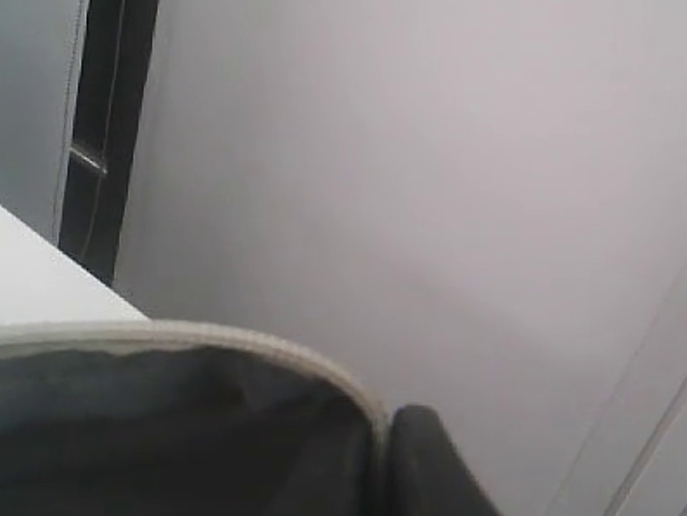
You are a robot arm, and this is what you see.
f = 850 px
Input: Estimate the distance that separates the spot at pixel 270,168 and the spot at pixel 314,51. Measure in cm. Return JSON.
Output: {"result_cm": 17.4}
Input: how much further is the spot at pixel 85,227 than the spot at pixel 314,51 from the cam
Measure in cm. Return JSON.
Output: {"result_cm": 32.5}
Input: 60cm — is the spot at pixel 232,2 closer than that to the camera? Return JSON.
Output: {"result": false}
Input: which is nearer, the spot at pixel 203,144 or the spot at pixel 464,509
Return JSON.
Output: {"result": "spot at pixel 464,509"}
